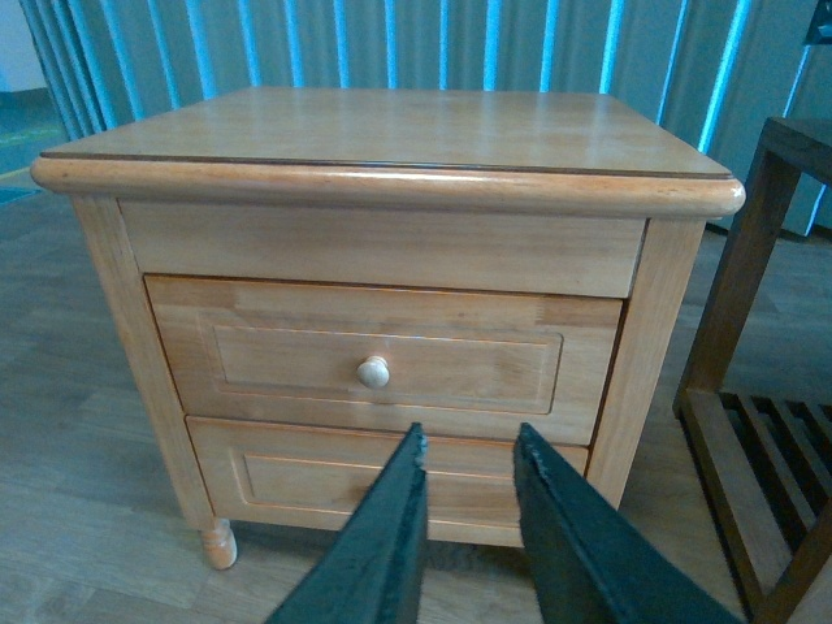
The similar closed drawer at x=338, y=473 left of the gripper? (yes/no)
Yes.
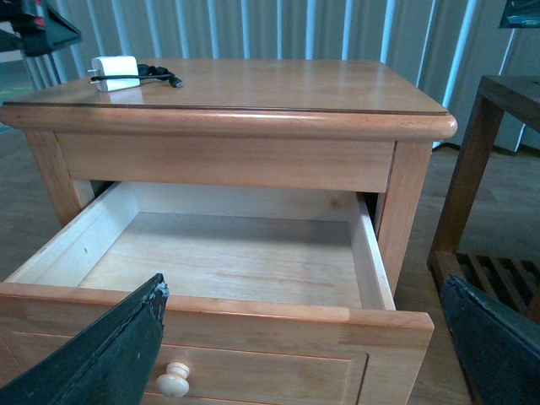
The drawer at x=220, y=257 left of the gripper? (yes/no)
Yes.
